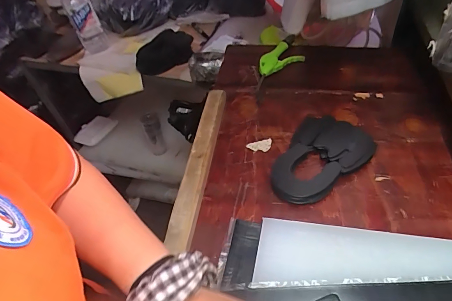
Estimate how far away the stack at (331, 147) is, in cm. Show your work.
Opposite edges: (279, 198), (353, 125)
True size ≈ 17.4 cm
Size in pixels = √((353 - 279)² + (198 - 125)²) = 104 px
Focal length ≈ 330 px
Distance = focal length × true size / size in pixels = 330 × 17.4 / 104 = 55.2 cm
